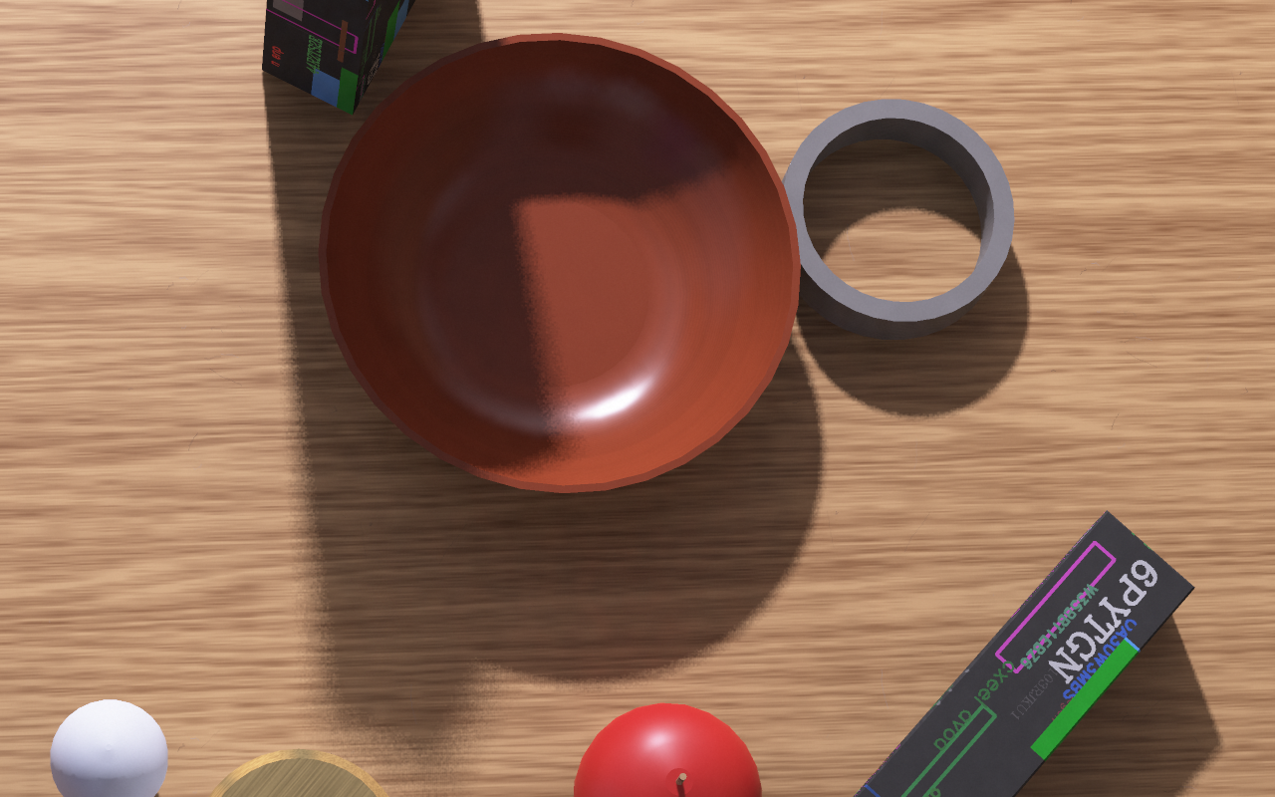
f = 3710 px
(1) what depth is the bowl at <559, 262> at
A rough figure will do.
Solution: 1.4 m
(2) What depth does the camera see the ball at <109, 752> at? A rough figure will do.
Solution: 1.3 m
(3) depth from camera for the spot at pixel <308, 81>
A rough figure will do.
Solution: 1.4 m
